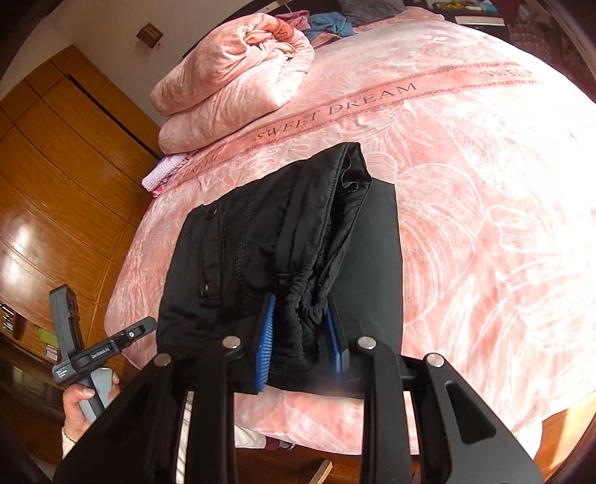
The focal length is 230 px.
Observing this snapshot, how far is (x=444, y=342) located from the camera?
0.505 ft

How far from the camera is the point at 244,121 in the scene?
2.137 feet

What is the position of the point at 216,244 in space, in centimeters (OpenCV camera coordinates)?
(-8.6, -0.2, 22.9)

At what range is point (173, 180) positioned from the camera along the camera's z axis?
0.828m

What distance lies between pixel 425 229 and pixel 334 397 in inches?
7.33

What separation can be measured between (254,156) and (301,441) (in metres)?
0.541

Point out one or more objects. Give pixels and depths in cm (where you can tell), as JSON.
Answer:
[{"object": "pants", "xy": [261, 238]}, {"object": "folded pink quilt", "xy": [231, 85], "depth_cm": 58.7}, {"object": "wooden wardrobe", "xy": [56, 186]}]

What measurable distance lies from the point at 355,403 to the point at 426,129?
371mm

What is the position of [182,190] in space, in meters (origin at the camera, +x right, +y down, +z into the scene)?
(-0.397, -0.189, 0.689)

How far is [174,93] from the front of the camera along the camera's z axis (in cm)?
63.1

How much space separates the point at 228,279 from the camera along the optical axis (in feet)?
0.657

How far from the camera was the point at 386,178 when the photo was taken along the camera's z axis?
0.276 metres

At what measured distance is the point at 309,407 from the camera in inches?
6.96

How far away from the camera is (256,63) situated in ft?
1.884

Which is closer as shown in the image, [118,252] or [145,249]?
[145,249]

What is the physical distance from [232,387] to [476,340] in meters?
0.189

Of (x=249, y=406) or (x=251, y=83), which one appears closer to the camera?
(x=249, y=406)

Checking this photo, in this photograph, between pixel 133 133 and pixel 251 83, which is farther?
pixel 133 133
